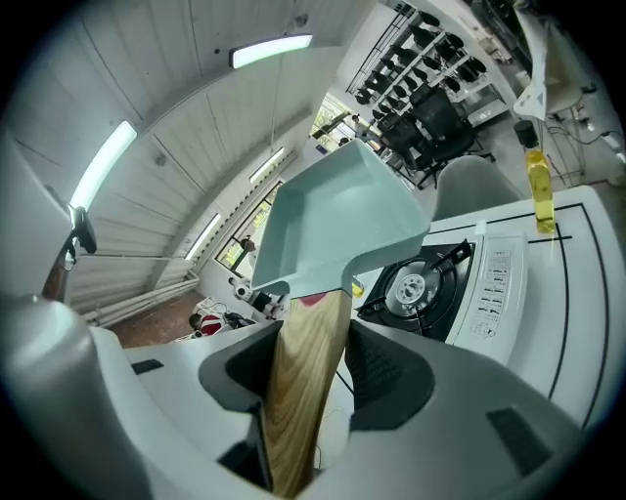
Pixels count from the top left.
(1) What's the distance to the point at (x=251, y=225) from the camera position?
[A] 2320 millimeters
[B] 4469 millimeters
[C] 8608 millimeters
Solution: [B] 4469 millimeters
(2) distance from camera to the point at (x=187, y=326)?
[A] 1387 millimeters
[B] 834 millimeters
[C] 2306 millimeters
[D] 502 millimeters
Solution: [C] 2306 millimeters
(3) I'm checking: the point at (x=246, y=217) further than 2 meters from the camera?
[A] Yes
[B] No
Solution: [A] Yes
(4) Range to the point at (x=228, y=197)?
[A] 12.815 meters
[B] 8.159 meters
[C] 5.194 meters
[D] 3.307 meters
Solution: [D] 3.307 meters
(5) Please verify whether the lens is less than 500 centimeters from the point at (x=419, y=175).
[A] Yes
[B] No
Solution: [A] Yes
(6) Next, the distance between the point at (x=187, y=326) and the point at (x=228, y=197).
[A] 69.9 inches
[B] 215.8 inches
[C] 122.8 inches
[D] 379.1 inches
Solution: [C] 122.8 inches
